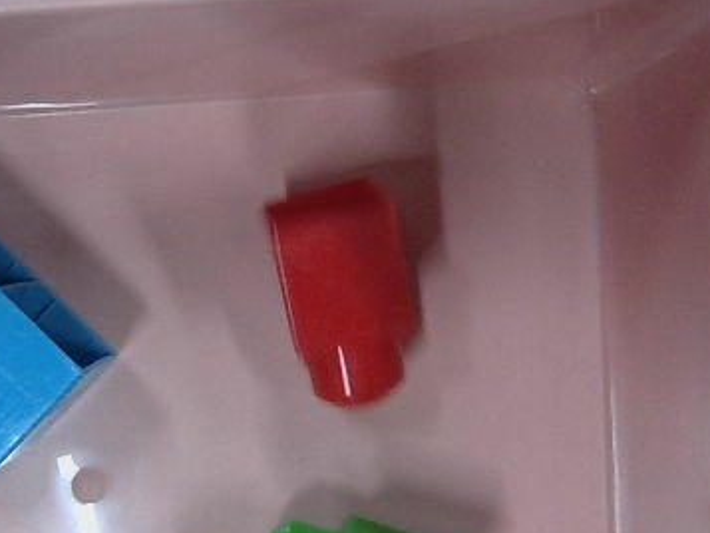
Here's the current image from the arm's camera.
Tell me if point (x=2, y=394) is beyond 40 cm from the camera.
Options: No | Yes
No
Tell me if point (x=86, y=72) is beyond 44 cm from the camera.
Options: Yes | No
No
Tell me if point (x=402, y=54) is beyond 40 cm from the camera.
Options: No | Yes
No
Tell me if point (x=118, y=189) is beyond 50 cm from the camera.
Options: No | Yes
No
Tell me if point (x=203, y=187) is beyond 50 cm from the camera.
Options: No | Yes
No
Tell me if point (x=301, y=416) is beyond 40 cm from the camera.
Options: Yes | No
No
